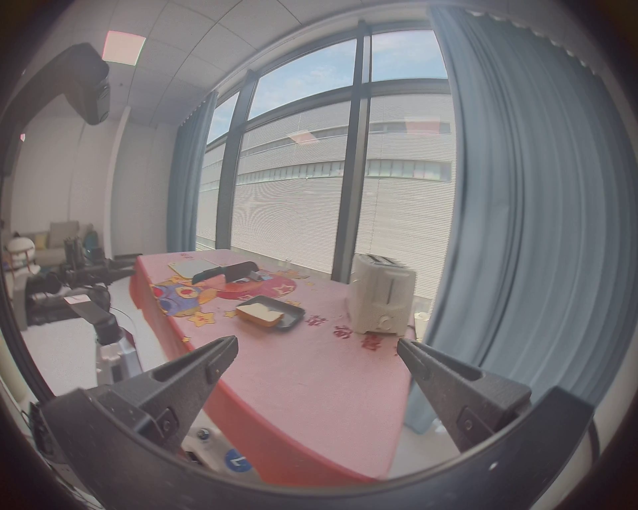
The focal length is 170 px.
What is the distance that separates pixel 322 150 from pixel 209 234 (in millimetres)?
1788

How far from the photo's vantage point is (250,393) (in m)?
0.186

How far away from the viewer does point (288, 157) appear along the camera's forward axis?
1.301 metres

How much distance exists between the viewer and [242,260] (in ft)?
2.941

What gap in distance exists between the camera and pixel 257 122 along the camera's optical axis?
145.1cm

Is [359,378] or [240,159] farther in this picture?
[240,159]

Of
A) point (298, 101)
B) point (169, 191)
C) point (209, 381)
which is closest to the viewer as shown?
point (209, 381)

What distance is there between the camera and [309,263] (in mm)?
1271

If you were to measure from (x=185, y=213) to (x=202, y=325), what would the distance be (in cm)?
234.2

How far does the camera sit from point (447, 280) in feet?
2.049

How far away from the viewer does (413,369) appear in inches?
3.02

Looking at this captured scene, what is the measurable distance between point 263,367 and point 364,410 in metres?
0.166

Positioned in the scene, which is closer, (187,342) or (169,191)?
(187,342)

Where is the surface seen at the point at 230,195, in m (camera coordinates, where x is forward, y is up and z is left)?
(1.752, 0.663, 0.984)

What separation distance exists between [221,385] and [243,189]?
6.045 ft

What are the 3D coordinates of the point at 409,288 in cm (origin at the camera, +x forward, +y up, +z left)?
(34.8, -7.5, -20.0)

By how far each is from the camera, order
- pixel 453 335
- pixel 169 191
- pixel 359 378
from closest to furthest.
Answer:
pixel 359 378 → pixel 453 335 → pixel 169 191

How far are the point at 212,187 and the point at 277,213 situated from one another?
1.271 m

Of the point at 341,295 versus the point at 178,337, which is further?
the point at 341,295

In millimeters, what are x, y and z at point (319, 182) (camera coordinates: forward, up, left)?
(1169, 511, -4)

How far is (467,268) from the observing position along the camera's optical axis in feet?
1.814

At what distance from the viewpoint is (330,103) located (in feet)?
3.449

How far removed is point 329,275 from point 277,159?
1084mm
